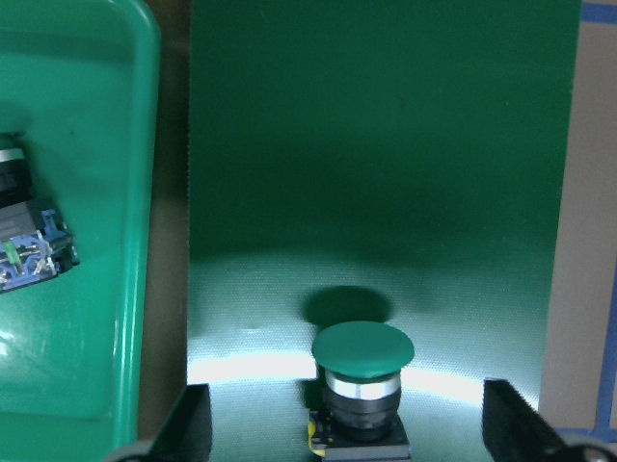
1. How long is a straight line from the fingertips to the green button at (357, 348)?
1.6 centimetres.
